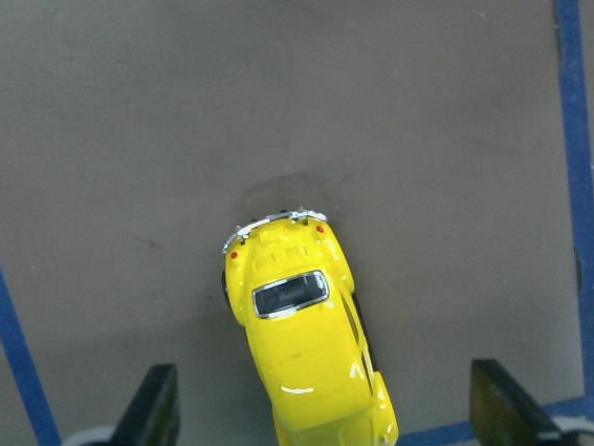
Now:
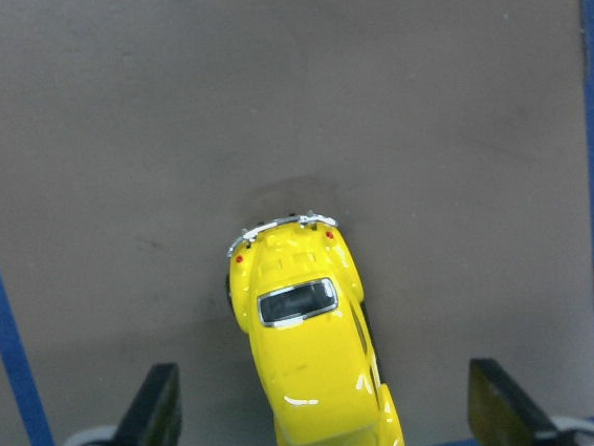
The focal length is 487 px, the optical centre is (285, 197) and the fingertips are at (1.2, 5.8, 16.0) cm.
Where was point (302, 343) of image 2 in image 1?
[296, 333]
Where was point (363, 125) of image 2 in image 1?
[349, 123]
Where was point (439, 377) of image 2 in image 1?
[431, 364]
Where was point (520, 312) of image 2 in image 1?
[506, 299]
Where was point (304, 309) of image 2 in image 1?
[297, 300]
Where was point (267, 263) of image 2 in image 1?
[261, 258]
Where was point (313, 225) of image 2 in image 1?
[304, 220]
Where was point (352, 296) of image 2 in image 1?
[343, 287]
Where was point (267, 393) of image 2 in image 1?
[264, 383]
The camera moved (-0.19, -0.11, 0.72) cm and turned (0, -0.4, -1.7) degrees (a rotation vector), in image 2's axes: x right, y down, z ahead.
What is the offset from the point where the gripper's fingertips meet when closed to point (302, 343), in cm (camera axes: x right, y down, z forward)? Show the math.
Same point in image 1: (296, 333)
Lens distortion: small, but the shift is too small to rely on once the turn is undone
Depth by eye ≈ 15.3 cm
Right of the camera = (x - centre x) * depth / focal length = (302 - 285) * 15.3 / 487 = 0.5 cm
Down from the camera = (y - centre y) * depth / focal length = (343 - 197) * 15.3 / 487 = 4.6 cm
Offset = (right, down, depth) - fingertips = (0.5, 4.6, 15.3) - (1.2, 5.8, 16.0) = (-0.7, -1.2, -0.7) cm
Between the fingers? maybe
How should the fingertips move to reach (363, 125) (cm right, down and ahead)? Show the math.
Same point in image 1: (349, 123)
Lens distortion: small
Corrected for the turn = (349, 123) rotated by (0, 0.4, 1.7) degrees = (355, 125)
Parallax in x = 355 - 363 = -8 px, too small to triangulate
Depth by eye ≈ 17.9 cm
Right of the camera = (x - centre x) * depth / focal length = (363 - 285) * 17.9 / 487 = 2.9 cm
Down from the camera = (y - centre y) * depth / focal length = (125 - 197) * 17.9 / 487 = -2.6 cm
Offset = (right, down, depth) - fingertips = (2.9, -2.6, 17.9) - (1.2, 5.8, 16.0) = (1.7, -8.4, 1.9) cm
Between the fingers? no
